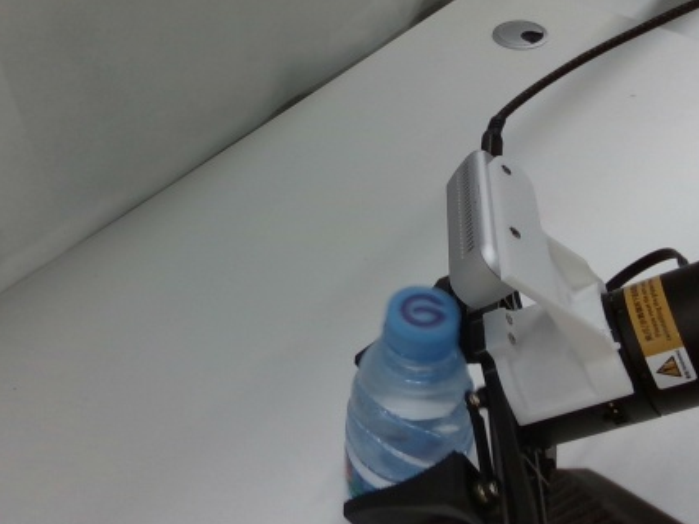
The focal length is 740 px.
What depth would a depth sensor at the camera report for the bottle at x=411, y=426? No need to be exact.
The bottle at x=411, y=426 sits about 0.34 meters away.
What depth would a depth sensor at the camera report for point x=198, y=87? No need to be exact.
Point x=198, y=87 sits about 0.58 meters away.
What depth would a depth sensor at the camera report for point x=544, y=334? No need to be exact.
Point x=544, y=334 sits about 0.29 meters away.
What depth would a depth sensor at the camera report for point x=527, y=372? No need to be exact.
Point x=527, y=372 sits about 0.29 meters away.
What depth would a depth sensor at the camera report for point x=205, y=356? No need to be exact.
Point x=205, y=356 sits about 0.50 meters away.
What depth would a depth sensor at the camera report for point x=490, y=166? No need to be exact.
Point x=490, y=166 sits about 0.30 meters away.
